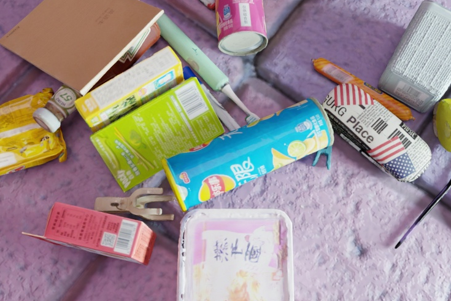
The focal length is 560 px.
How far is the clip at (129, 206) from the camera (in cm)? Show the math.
Opposite edges: (95, 200), (173, 200)
True size ≈ 10.1 cm
Size in the image = 173 - 95 = 78 px
Distance from the camera = focal length × true size / size in the image = 560 × 10.1 / 78 = 72.5 cm
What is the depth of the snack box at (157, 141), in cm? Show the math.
Opposite edges: (106, 165), (210, 103)
True size ≈ 15.8 cm
Size in the image = √((210 - 106)² + (165 - 103)²) = 121 px
Distance from the camera = focal length × true size / size in the image = 560 × 15.8 / 121 = 73.1 cm
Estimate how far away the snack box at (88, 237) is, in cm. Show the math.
Opposite edges: (22, 232), (148, 263)
True size ≈ 15.4 cm
Size in the image = √((148 - 22)² + (263 - 232)²) = 130 px
Distance from the camera = focal length × true size / size in the image = 560 × 15.4 / 130 = 66.3 cm
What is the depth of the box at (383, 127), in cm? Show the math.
Opposite edges: (327, 94), (424, 172)
True size ≈ 16.6 cm
Size in the image = √((424 - 327)² + (172 - 94)²) = 124 px
Distance from the camera = focal length × true size / size in the image = 560 × 16.6 / 124 = 75.0 cm
